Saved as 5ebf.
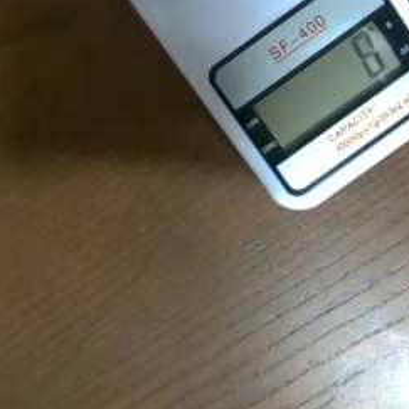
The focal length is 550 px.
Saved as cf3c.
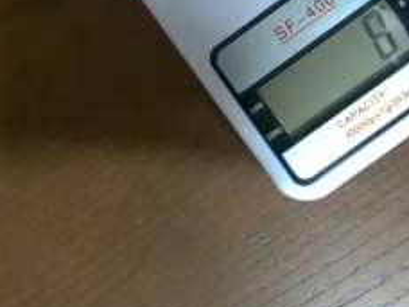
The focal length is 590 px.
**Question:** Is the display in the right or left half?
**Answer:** right

